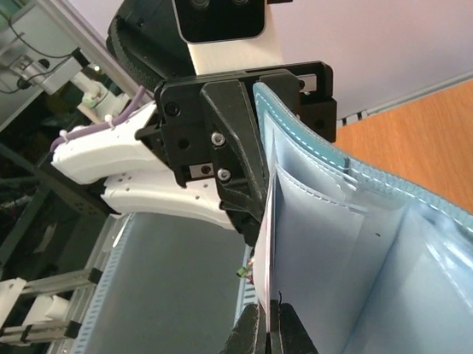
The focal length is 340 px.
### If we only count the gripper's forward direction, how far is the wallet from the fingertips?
11 mm

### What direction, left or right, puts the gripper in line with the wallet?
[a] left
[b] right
b

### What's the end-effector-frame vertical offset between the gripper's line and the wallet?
up: 12 mm

